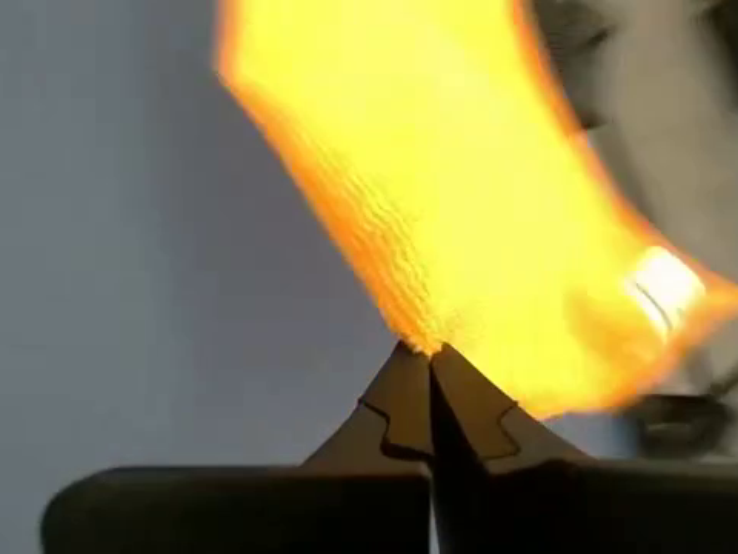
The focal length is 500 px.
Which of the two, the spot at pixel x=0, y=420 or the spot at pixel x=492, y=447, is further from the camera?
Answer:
the spot at pixel x=0, y=420
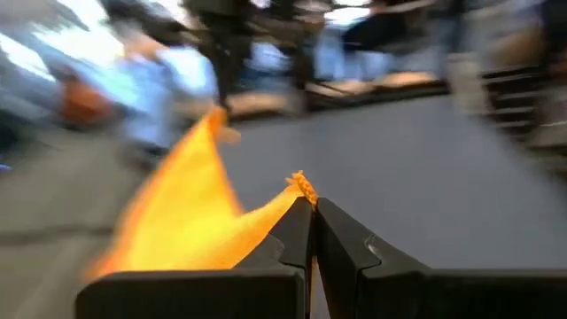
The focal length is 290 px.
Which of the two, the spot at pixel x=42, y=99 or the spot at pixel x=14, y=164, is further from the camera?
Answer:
the spot at pixel x=42, y=99
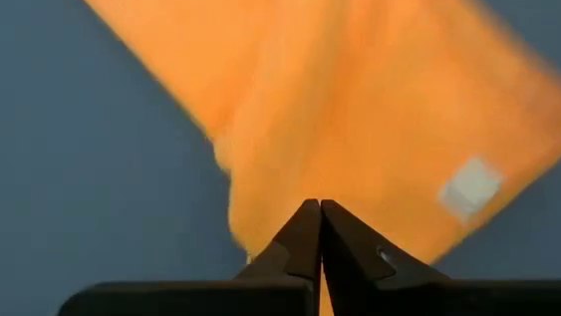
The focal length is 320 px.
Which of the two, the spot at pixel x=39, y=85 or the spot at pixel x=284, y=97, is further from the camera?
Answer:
the spot at pixel x=39, y=85
